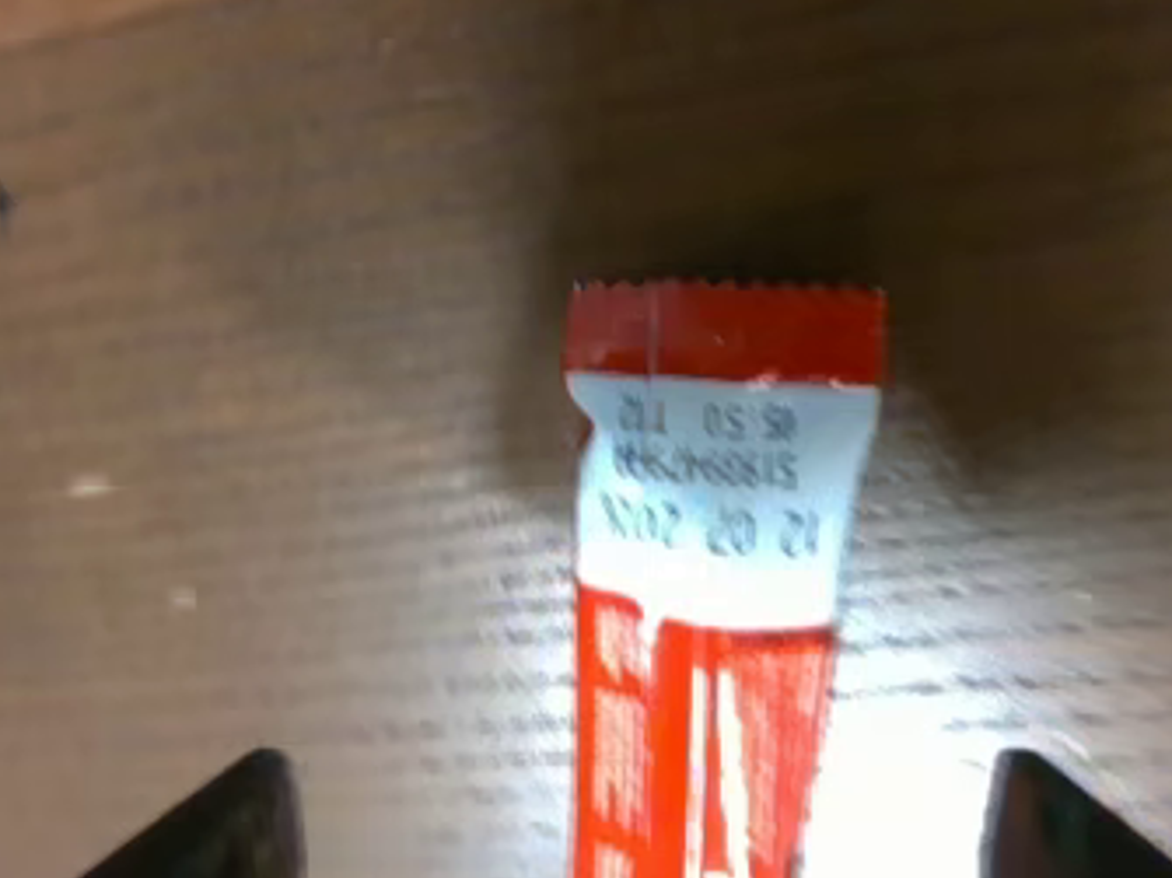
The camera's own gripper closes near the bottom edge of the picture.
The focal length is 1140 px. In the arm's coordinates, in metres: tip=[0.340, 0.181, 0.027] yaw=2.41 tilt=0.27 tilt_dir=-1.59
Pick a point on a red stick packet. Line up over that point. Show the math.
Red stick packet: at (725, 376)
Where the gripper would land: (670, 732)
Offset right in the image ≈ 0.004 m
Offset up in the image ≈ 0.037 m
Image right, in the arm's axes = (cos(yaw), sin(yaw)) = (cos(2.41), sin(2.41)) = (-0.744, 0.668)
Image up, in the arm's axes = (-sin(yaw), cos(yaw)) = (-0.668, -0.744)
Move = offset right × image right + offset up × image up = 0.004 × (-0.744, 0.668) + 0.037 × (-0.668, -0.744) = (-0.028, -0.025) m
Target = tip + move = (0.340, 0.181) + (-0.028, -0.025) = (0.312, 0.156) m
Distance to move = √((-0.028)² + (-0.025)²) = 0.038 m
Lined up already (within 0.02 m)? 0.038 ≥ 0.02, so no
